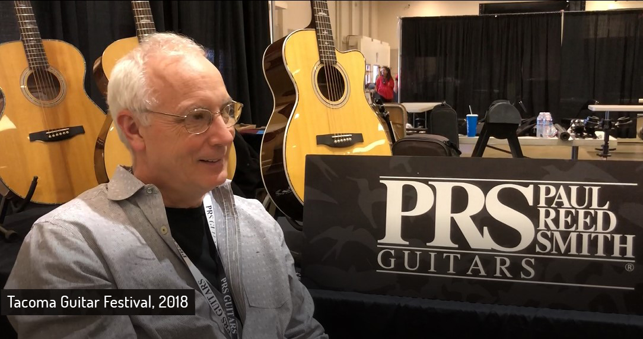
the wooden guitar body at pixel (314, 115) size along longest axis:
0.5m
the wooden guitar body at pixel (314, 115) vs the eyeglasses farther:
the wooden guitar body
